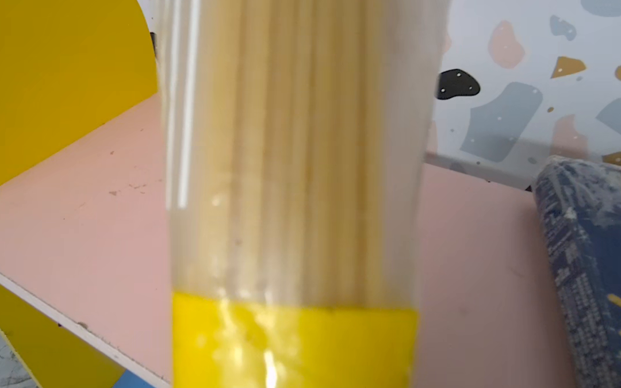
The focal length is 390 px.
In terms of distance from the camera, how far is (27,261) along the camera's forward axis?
19.1 cm

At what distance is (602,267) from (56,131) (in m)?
0.321

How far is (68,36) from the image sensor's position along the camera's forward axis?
0.251 meters

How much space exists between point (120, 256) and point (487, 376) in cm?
18.0

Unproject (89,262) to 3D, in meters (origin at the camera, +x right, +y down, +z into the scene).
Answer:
(-0.117, 0.034, 0.193)

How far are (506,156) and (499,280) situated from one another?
0.189 m

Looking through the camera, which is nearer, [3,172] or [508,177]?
[3,172]

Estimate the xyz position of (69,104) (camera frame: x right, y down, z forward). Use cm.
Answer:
(-17.6, -6.1, 26.5)

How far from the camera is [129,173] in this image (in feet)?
0.827

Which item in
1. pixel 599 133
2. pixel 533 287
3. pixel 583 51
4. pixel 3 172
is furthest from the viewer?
pixel 599 133

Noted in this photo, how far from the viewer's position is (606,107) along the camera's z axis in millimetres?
311

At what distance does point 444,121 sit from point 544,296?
0.657ft

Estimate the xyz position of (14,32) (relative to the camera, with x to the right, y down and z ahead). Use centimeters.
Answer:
(-18.1, -9.2, 21.8)

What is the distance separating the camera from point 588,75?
0.305m

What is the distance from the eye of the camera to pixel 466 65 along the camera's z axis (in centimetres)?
33.3

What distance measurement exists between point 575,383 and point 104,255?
0.219 meters

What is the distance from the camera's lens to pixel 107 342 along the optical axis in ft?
0.533

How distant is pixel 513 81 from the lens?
1.070 feet

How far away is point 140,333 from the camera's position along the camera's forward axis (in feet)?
0.547

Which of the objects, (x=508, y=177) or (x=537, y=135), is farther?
(x=508, y=177)

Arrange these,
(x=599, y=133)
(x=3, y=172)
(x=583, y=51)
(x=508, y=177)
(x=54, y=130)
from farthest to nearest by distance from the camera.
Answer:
(x=508, y=177) > (x=599, y=133) > (x=583, y=51) > (x=54, y=130) > (x=3, y=172)

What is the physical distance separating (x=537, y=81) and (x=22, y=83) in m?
0.371

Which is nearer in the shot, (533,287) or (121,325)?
(121,325)
